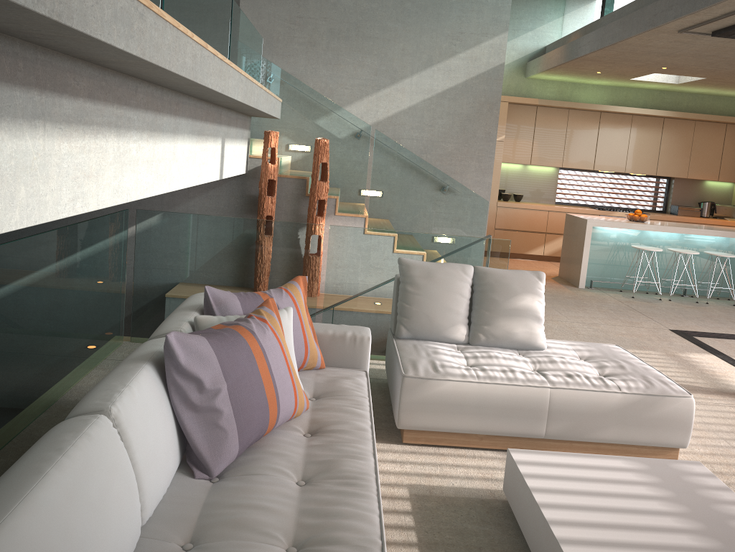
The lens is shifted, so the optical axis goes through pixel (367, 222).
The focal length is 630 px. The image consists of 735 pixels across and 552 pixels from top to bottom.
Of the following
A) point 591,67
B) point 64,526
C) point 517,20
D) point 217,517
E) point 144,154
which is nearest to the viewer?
point 64,526

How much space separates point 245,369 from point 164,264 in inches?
98.5

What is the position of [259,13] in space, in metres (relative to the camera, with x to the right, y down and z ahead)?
(-1.31, -2.54, 7.72)

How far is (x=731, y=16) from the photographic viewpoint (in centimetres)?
547

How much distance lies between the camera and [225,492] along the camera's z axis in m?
2.06

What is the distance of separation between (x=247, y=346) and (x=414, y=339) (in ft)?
5.84

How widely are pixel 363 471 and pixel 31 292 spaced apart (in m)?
1.95

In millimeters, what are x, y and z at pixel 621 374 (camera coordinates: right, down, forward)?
(1448, 863, 3621)

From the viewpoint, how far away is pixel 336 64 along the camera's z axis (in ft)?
25.7

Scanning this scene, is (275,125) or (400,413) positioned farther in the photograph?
(275,125)

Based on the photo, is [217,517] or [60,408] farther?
[60,408]

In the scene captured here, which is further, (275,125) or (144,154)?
(275,125)

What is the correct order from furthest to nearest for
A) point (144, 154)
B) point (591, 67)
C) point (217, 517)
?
point (591, 67)
point (144, 154)
point (217, 517)

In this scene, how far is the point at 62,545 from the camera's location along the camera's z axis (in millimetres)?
1353

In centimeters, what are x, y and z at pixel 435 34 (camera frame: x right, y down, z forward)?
(84, -232, 782)

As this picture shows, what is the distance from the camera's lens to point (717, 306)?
7.84 meters

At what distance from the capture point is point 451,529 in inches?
104

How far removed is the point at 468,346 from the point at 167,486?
2.29 meters

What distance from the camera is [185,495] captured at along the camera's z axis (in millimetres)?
2037

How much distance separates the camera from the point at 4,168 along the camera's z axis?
186 cm

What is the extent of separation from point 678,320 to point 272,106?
487 cm

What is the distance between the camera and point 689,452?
3.60m

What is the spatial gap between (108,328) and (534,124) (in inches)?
307
